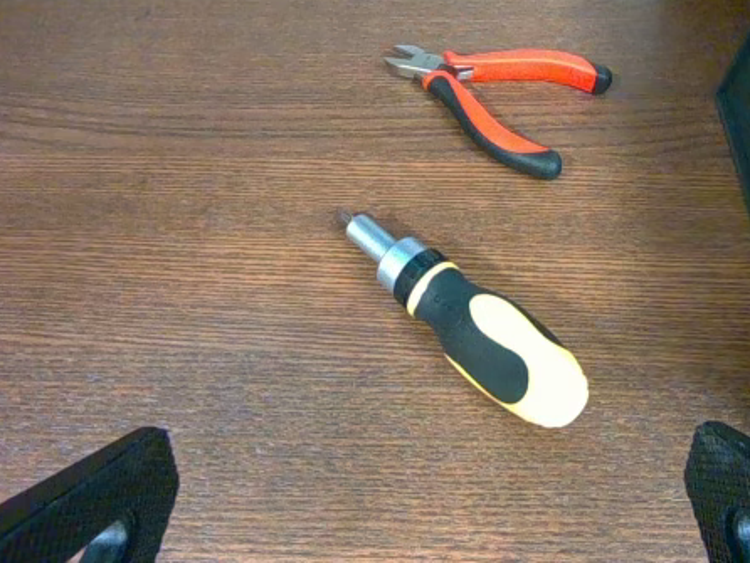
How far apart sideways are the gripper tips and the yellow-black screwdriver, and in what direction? Right: 0.6 inches.
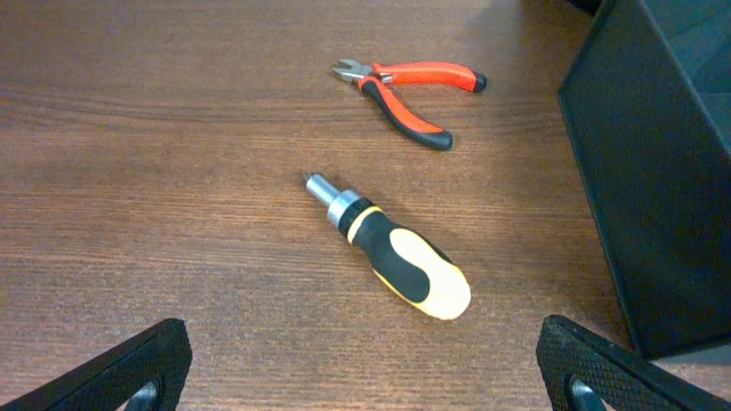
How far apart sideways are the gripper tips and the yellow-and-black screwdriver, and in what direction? Right: 0.5 inches.
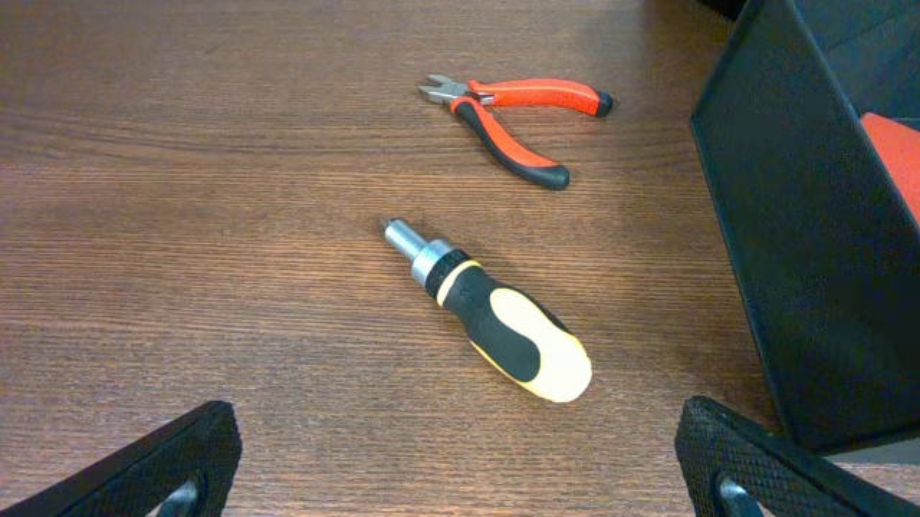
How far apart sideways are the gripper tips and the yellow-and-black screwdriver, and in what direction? Right: 0.5 inches.
